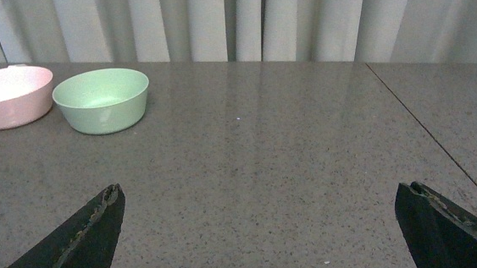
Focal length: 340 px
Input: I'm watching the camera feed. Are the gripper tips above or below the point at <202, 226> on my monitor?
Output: above
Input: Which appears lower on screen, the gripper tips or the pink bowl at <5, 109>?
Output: the gripper tips
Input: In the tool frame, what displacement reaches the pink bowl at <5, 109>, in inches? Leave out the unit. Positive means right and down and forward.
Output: (-10.7, 5.0, 10.9)
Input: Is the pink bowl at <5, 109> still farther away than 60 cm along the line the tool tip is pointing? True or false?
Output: false
